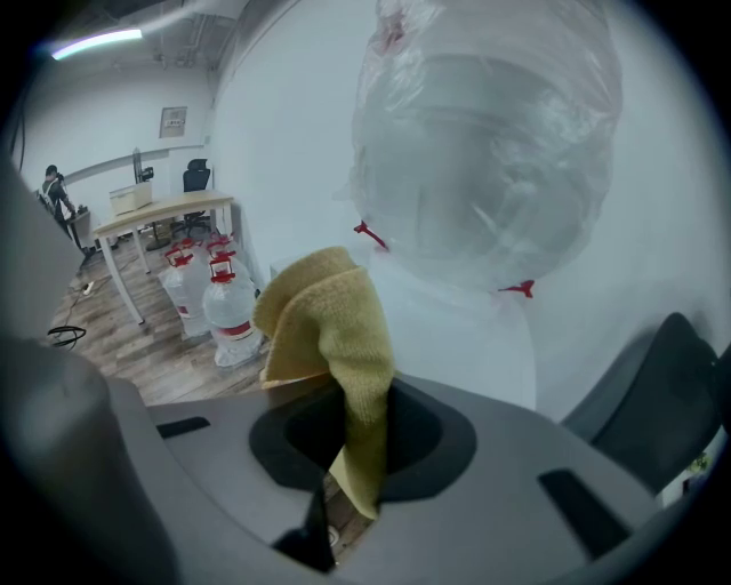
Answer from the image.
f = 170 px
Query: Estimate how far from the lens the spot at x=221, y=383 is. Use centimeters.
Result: Approximately 67cm.
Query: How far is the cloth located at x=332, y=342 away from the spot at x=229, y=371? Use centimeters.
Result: 107cm
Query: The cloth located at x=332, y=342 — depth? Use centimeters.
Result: Close to 8cm.
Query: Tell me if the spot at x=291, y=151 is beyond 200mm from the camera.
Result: yes
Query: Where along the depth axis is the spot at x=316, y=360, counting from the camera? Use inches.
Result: It's 4in away.
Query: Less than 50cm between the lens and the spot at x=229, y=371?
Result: no
